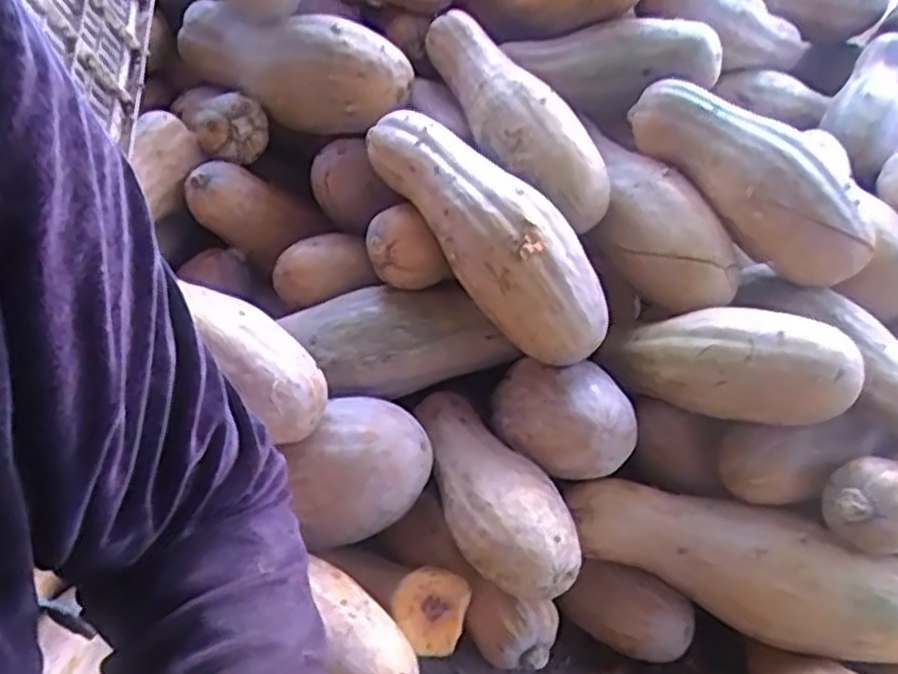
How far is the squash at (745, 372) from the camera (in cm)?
86.9
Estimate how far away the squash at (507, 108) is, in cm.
98.4
